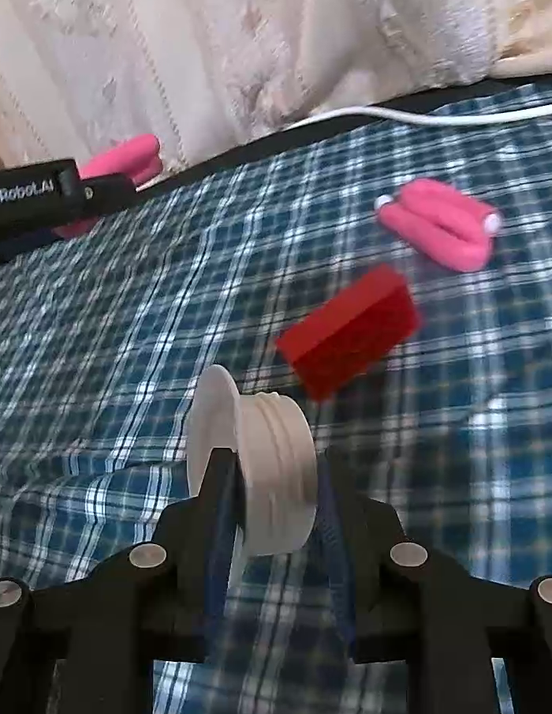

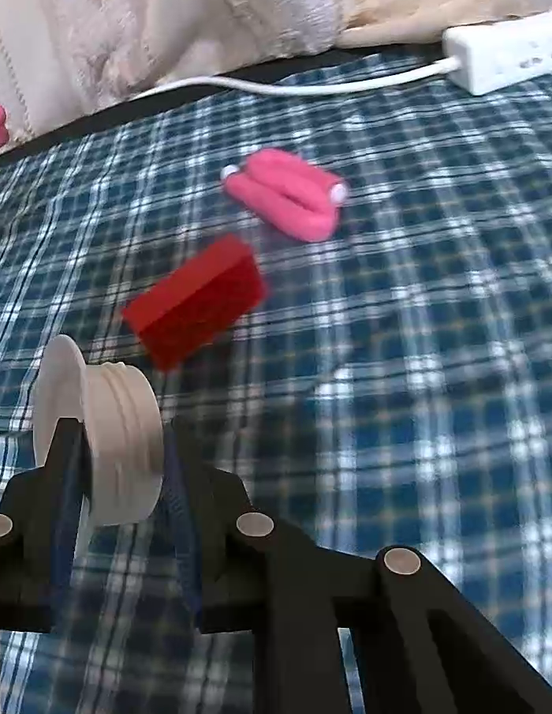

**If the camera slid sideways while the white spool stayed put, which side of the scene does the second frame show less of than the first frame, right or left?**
left

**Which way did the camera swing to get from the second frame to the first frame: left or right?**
left

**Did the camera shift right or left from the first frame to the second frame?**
right

